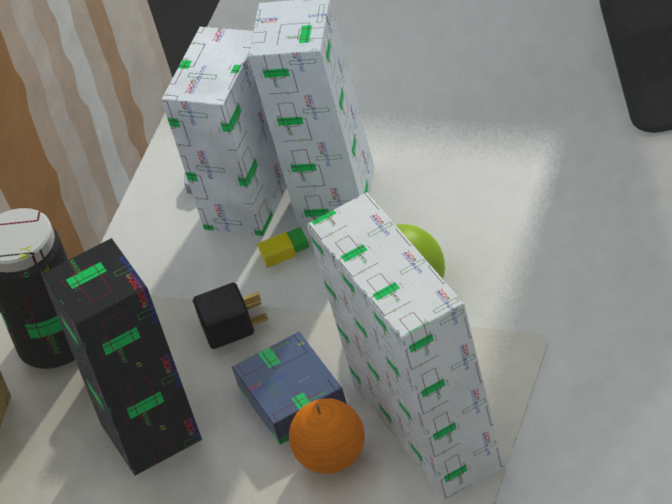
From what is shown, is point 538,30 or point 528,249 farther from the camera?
point 538,30

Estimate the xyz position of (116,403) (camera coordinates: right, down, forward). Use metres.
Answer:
(-0.187, 0.129, 2.352)

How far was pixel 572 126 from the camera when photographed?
261.6cm

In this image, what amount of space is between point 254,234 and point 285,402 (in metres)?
0.25

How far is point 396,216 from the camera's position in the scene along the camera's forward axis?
2.58m

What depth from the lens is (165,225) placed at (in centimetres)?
263.3

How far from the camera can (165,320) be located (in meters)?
2.54

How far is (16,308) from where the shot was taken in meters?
2.46

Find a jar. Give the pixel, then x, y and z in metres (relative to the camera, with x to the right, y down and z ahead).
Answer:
(28, 289), at (-0.272, 0.033, 2.446)

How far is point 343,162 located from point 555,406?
0.32 meters

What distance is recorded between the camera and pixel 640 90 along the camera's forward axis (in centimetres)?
261.7

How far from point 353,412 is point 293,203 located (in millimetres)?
290

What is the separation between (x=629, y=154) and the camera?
8.444ft

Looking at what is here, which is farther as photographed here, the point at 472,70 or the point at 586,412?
the point at 472,70

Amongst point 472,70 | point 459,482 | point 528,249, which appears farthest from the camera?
point 472,70

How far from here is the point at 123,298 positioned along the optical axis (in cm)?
228.6

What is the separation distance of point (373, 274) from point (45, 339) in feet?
1.29

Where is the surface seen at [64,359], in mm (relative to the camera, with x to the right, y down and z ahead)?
(-248, 98, 2514)
